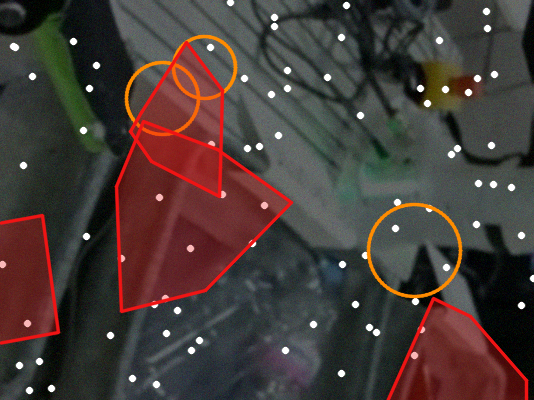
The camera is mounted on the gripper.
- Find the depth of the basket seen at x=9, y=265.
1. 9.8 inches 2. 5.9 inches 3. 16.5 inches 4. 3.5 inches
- 3
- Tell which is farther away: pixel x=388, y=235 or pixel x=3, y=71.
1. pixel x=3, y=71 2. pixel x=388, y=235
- 2
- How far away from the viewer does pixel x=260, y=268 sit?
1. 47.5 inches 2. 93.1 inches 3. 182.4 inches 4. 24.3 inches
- 4
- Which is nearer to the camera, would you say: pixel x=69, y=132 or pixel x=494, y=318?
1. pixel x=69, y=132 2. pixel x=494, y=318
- 1
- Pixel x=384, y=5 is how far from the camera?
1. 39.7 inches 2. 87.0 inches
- 1
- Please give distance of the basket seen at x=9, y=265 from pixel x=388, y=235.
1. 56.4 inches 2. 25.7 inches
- 2
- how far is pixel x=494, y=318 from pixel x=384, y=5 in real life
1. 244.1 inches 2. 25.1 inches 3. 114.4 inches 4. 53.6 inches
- 4
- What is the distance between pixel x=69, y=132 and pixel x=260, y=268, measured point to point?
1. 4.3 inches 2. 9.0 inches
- 2
